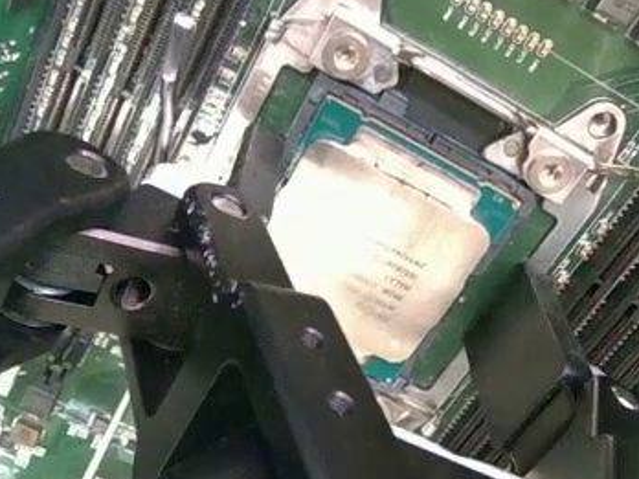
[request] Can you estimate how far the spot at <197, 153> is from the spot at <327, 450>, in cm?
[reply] 9.5 cm
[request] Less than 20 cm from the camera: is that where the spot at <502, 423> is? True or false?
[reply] true
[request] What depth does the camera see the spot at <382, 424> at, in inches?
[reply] 3.1 in
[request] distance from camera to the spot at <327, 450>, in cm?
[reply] 7.2 cm
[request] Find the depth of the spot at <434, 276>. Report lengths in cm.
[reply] 15.5 cm
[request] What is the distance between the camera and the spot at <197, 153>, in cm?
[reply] 15.4 cm
